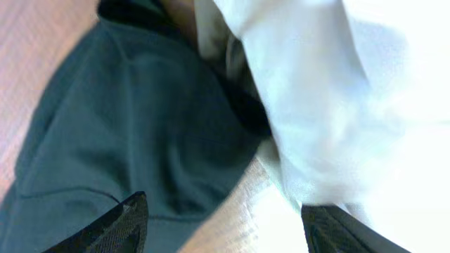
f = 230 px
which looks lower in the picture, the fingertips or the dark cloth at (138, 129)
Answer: the fingertips
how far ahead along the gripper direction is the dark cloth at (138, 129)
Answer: 64 millimeters
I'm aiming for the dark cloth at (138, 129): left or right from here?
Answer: left
